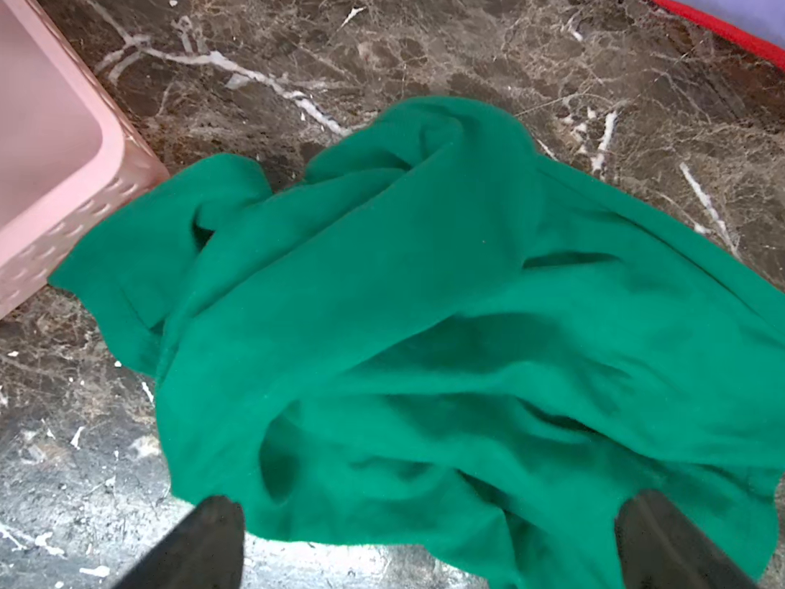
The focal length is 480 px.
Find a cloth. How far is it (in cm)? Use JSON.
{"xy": [363, 333], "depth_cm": 21.1}
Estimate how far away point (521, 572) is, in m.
0.249
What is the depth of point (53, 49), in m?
0.192
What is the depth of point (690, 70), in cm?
32.2
